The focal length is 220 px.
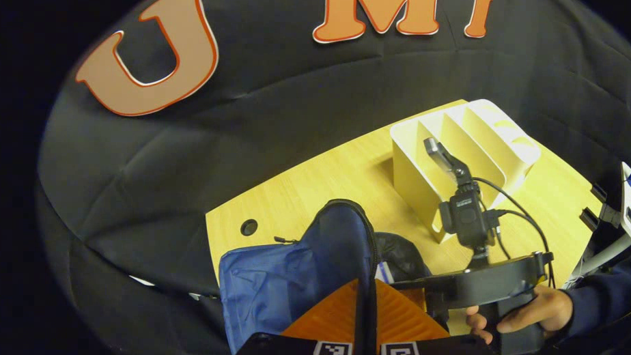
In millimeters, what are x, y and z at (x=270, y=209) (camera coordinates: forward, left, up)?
(620, 132, -104)

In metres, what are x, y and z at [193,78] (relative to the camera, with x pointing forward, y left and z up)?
(0.326, 0.240, 0.210)

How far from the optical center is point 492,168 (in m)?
0.359

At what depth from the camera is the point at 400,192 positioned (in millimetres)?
528

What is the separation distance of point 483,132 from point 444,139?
0.112 meters

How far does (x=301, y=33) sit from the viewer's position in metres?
0.343

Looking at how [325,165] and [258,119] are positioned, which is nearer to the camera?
[258,119]

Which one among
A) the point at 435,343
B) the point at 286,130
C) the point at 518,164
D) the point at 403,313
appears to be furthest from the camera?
the point at 286,130

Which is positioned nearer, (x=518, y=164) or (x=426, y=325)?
(x=426, y=325)

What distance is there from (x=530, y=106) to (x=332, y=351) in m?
1.545

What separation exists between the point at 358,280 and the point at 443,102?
86.7cm

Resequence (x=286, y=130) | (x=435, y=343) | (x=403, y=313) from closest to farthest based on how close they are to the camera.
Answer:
(x=435, y=343) < (x=403, y=313) < (x=286, y=130)

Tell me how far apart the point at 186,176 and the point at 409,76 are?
707 millimetres

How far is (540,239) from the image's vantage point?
302 mm

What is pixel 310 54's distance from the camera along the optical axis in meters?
0.400

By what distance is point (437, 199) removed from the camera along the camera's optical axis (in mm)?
353

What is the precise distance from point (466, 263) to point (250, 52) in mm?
664

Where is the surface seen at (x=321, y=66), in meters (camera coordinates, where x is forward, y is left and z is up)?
(0.437, 0.000, 0.285)

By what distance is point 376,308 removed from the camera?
93mm

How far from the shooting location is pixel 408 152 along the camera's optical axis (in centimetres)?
51.8

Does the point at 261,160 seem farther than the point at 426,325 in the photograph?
Yes

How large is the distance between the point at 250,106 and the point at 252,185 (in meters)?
0.302

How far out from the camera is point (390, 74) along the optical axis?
1.731ft
